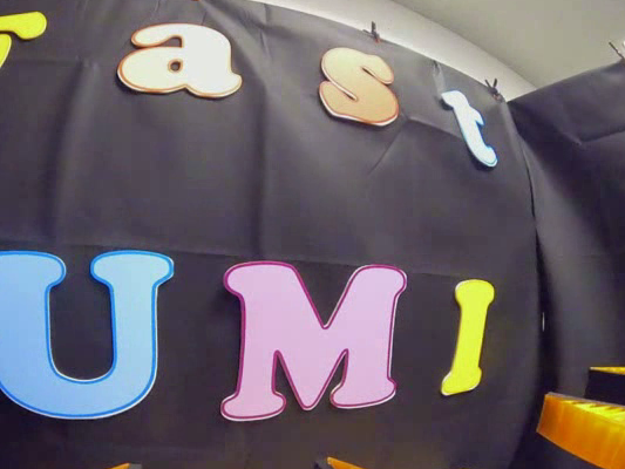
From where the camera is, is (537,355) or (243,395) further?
(537,355)

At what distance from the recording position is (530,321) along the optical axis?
3.043 feet

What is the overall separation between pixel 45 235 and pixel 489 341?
99.5 cm

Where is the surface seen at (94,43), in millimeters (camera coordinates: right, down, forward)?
(-381, -449, 557)

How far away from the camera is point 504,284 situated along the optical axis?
88.8cm

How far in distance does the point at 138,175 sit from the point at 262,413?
0.519 meters

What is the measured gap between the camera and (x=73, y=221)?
1.658 feet

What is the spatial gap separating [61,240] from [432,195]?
2.423ft

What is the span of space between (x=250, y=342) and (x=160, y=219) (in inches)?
11.00

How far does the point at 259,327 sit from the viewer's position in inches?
24.07

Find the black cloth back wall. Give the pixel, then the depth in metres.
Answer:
(225, 201), 0.618 metres

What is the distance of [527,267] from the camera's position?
940 millimetres

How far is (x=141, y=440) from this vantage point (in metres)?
0.505

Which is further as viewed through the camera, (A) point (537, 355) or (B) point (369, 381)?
(A) point (537, 355)

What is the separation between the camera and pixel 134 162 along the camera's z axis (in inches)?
22.13

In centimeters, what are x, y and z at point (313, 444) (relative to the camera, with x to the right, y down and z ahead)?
(2.3, 46.3, 63.4)

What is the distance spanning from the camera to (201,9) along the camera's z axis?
66.2 cm

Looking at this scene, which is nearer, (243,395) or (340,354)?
(243,395)
